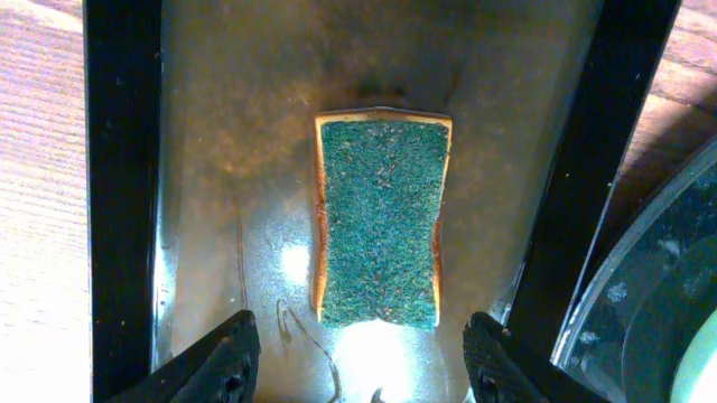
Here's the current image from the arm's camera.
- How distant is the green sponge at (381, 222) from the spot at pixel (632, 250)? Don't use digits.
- Twelve centimetres
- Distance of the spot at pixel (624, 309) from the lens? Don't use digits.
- Eighteen centimetres
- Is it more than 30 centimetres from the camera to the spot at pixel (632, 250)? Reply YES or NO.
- NO
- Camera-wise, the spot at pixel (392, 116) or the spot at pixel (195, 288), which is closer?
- The spot at pixel (392, 116)
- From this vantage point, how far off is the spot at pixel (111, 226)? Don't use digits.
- Fourteen centimetres
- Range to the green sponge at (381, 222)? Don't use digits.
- Fourteen centimetres
